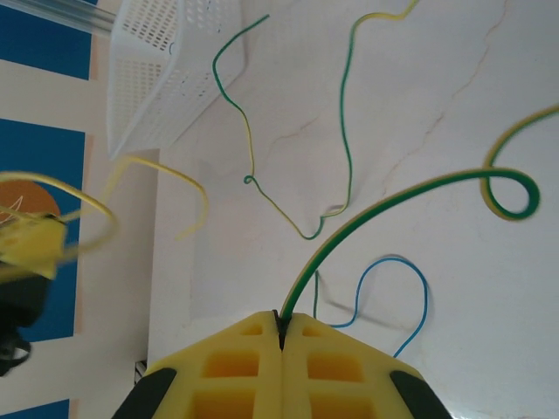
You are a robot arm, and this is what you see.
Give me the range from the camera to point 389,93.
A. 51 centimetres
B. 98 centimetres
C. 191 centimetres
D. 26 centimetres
D. 26 centimetres
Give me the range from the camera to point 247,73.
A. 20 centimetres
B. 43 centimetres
B. 43 centimetres
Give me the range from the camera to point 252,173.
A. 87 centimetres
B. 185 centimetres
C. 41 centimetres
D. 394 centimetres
C. 41 centimetres
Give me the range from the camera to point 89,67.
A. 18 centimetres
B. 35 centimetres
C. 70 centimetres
C. 70 centimetres
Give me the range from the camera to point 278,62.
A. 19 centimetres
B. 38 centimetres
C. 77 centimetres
B. 38 centimetres
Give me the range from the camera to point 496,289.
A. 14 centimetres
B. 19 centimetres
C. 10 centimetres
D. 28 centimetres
B. 19 centimetres
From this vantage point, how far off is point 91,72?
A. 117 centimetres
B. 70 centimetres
B. 70 centimetres
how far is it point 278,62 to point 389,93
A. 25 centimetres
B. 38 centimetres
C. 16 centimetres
C. 16 centimetres
